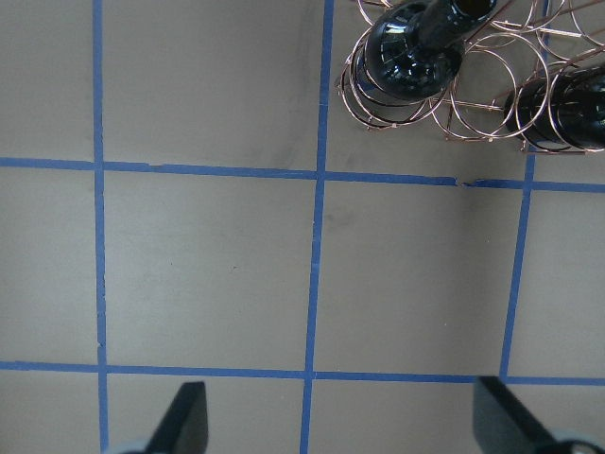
Need depth of the point at (357, 283) from the camera. Use cm. Round it. Leave out the unit.
Answer: 51
Order the point at (176, 248) and the point at (169, 414) by distance to the camera: which is closest?
Answer: point at (169, 414)
Distance of the point at (254, 119) from camera < 95 centimeters? Reply YES or NO.
Answer: YES.
i need the depth for the point at (353, 210)
Use cm. Round it. Leave out the unit.
Answer: 50
How far away does the point at (539, 165) sit from the point where this was shot? Use cm. Round it. Leave out the unit.
Answer: 49
Estimate depth: the point at (307, 227). Use cm. Round it. Leave out the unit.
Answer: 50
